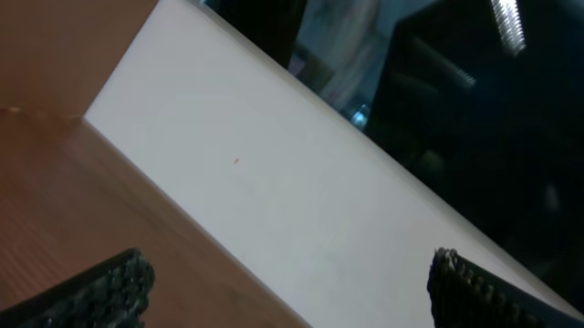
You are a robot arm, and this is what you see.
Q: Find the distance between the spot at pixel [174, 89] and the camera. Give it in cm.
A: about 65.4 centimetres
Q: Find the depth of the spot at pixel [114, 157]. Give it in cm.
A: about 65.2 centimetres
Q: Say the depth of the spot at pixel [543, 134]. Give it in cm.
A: about 58.3 centimetres
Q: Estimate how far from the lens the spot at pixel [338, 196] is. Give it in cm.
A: about 60.5 centimetres
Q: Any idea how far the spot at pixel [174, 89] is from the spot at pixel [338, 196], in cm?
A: about 42.5 centimetres
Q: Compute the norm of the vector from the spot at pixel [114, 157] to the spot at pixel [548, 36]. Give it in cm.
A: about 91.9 centimetres
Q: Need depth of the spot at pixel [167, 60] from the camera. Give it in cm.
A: about 65.0 centimetres
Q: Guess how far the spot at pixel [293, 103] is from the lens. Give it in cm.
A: about 60.8 centimetres
